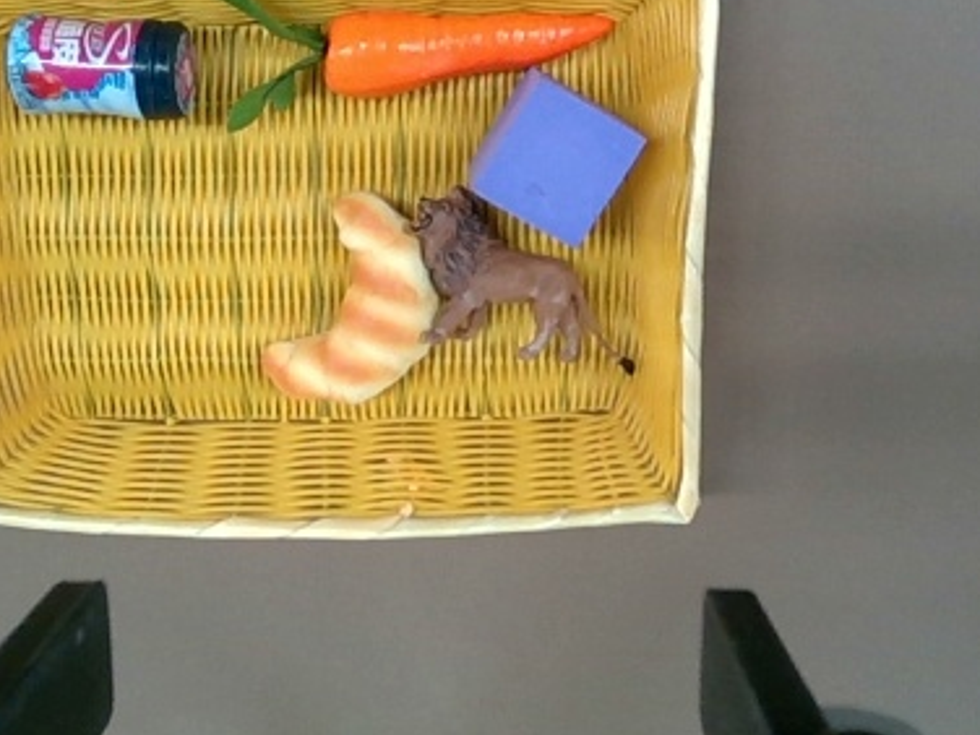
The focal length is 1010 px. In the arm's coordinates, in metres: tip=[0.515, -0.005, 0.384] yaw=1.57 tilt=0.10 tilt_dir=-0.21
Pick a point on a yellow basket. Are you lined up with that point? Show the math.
Yellow basket: pixel (108, 267)
Where the gripper would land: (470, 209)
Gap right in the picture ≈ -0.197 m
Gap up in the picture ≈ -0.033 m
Picture right, in the arm's axes = (cos(yaw), sin(yaw)) = (cos(1.57), sin(1.57)) = (0.001, 1.000)
Picture up, in the arm's axes = (-sin(yaw), cos(yaw)) = (-1.000, 0.001)
Move = gap right × picture right + gap up × picture up = -0.197 × (0.001, 1.000) + (-0.033) × (-1.000, 0.001) = (0.033, -0.197) m
Goal = tip + move = (0.515, -0.005) + (0.033, -0.197) = (0.548, -0.202) m
Length of the move = √(0.033² + (-0.197)²) = 0.200 m
Lined up (within 0.02 m)? 0.200 ≥ 0.02, so no
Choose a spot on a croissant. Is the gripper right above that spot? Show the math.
Croissant: pixel (347, 363)
Where the gripper would land: (470, 209)
Gap right in the picture ≈ -0.064 m
Gap up in the picture ≈ -0.078 m
Picture right, in the arm's axes = (cos(yaw), sin(yaw)) = (cos(1.57), sin(1.57)) = (0.001, 1.000)
Picture up, in the arm's axes = (-sin(yaw), cos(yaw)) = (-1.000, 0.001)
Move = gap right × picture right + gap up × picture up = -0.064 × (0.001, 1.000) + (-0.078) × (-1.000, 0.001) = (0.078, -0.064) m
Goal = tip + move = (0.515, -0.005) + (0.078, -0.064) = (0.593, -0.069) m
Length of the move = √(0.078² + (-0.064)²) = 0.101 m
Lined up (within 0.02 m)? 0.101 ≥ 0.02, so no
